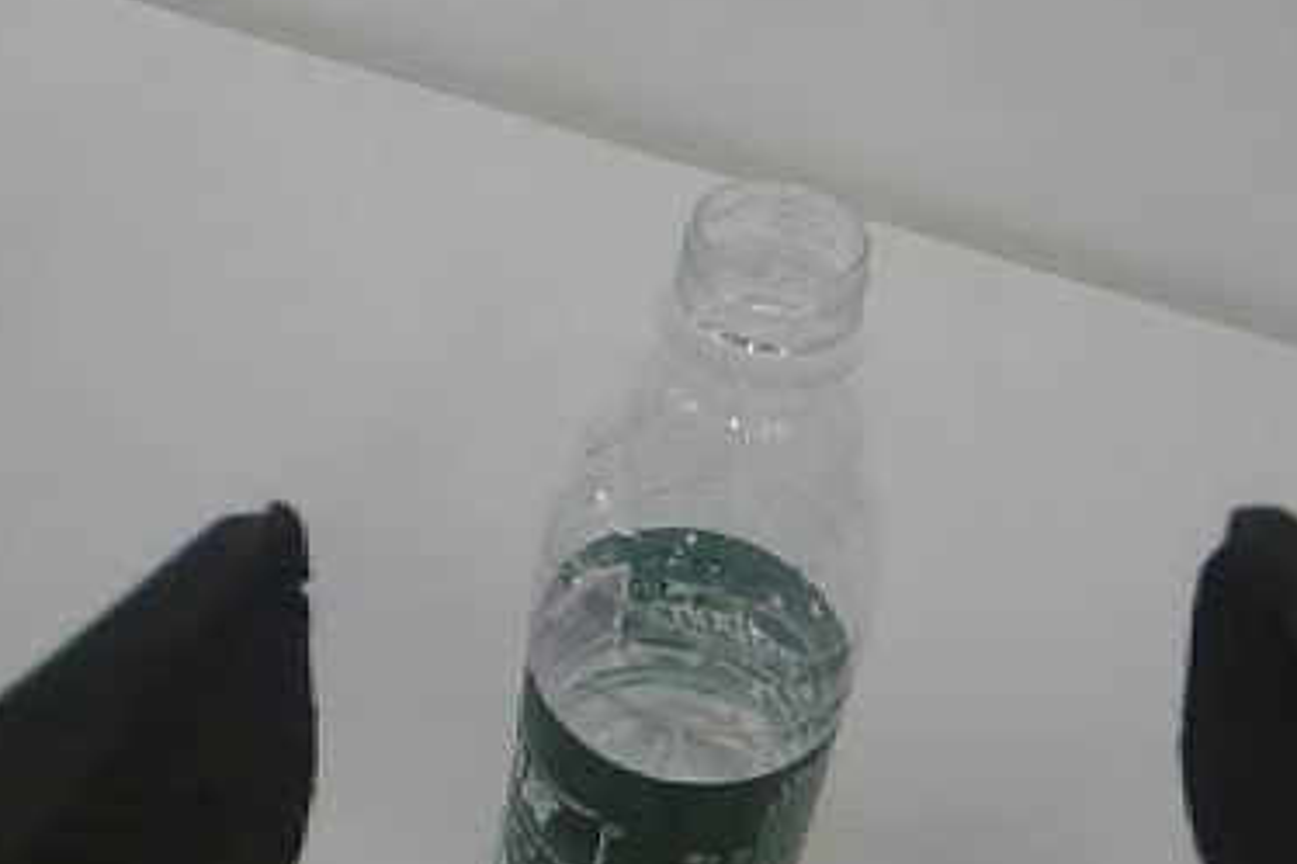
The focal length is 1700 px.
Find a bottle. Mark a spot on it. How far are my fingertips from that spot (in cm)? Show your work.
Where the fingertips would meet: pixel (743, 572), depth ≈ 12.1 cm
Bottle: pixel (702, 556), depth ≈ 27.6 cm
Forward = object depth - fingertip depth = 27.6 - 12.1 = 15.5 cm
Right of the fingertips ≈ -0.8 cm
Down from the fingertips ≈ 3.0 cm
Distance = sqrt(forward^2 + right^2 + down^2) = sqrt(15.5^2 + (-0.8)^2 + 3.0^2) = 15.8 cm
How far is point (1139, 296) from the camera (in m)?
0.59
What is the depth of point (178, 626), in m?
0.10
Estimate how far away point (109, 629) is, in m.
0.10
